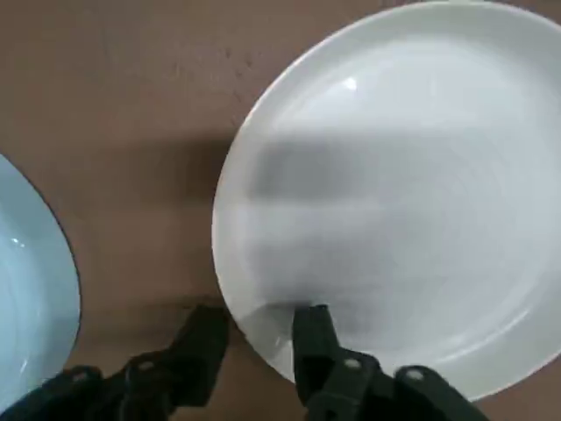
From the viewpoint of this photo, the surface at (489, 165) is 15 centimetres away.
The z-distance from the camera to the white IKEA plate at (394, 194) is 16 centimetres.
A straight line from the white IKEA plate at (394, 194) to the surface at (534, 153) would be 7 centimetres long.
